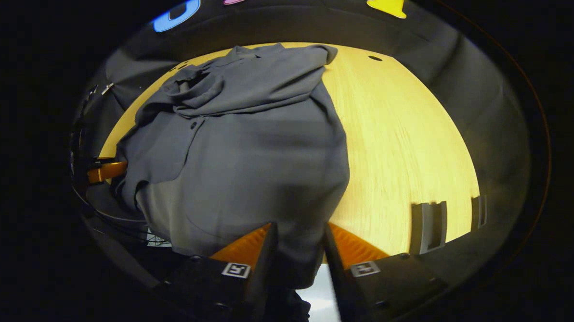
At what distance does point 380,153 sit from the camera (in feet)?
0.576

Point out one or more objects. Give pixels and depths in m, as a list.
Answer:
- table [400, 143]: 0.182 m

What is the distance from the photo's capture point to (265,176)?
16.5 cm

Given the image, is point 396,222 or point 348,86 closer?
point 396,222

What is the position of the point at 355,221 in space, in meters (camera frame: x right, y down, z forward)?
(0.070, 0.071, 0.136)

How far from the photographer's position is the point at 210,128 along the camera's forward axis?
20.9cm

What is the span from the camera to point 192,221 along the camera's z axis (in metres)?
0.140

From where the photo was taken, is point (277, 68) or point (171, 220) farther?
point (277, 68)

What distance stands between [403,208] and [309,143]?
5.77 inches

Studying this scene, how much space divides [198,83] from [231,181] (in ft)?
0.640

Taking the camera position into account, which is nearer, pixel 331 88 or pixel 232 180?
pixel 232 180

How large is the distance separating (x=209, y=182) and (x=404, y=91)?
446mm

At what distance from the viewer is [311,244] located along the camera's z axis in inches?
4.85

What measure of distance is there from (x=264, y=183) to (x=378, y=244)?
0.475 feet

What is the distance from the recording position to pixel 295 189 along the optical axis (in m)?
0.155

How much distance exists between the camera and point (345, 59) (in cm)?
35.1

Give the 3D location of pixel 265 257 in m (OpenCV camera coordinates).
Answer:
(-0.015, 0.071, 0.081)

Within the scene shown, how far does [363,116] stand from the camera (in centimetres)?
21.3
